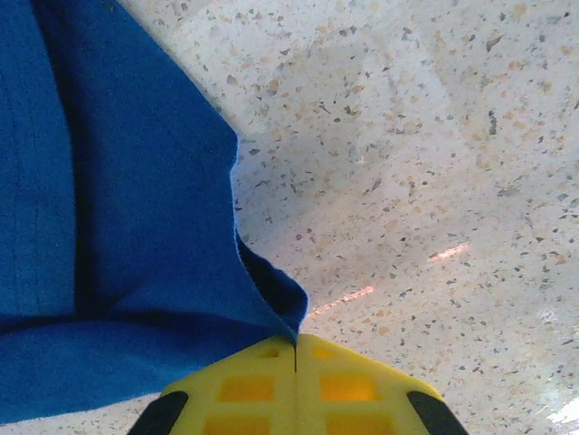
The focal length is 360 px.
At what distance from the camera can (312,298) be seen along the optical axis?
0.145 meters

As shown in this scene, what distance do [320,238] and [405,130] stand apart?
49 mm

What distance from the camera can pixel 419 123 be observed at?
118mm

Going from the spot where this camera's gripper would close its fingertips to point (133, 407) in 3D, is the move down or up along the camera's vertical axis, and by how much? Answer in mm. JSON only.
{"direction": "down", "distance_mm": 58}

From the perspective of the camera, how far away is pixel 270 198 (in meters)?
0.131

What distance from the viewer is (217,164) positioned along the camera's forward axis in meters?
0.123

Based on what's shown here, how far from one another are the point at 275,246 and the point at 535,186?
9.5 cm

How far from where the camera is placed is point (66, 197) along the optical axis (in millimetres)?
127

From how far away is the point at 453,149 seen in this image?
12.0 cm

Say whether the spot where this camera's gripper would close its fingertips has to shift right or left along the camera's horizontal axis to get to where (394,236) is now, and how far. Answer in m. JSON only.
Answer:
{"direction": "right", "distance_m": 0.038}

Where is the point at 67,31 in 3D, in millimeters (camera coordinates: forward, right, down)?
(110, -70, -60)

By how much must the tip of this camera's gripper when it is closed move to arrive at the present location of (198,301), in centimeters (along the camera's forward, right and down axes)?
(4.0, -3.6, -0.5)

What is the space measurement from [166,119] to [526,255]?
0.456ft

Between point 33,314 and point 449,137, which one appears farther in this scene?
point 33,314

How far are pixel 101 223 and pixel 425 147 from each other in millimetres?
119

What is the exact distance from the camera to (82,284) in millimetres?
139

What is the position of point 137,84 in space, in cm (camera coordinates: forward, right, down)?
(11.3, -4.9, -4.4)

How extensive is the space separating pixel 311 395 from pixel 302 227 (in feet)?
0.254

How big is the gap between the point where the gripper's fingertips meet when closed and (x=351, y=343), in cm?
6.7

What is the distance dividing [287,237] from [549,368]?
0.126 meters

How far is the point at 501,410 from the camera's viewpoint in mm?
160

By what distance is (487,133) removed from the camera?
0.385 ft

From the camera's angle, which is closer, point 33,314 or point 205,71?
point 205,71

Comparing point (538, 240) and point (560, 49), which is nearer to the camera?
point (560, 49)

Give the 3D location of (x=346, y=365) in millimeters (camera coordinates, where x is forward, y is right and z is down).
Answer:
(72, 11, 30)
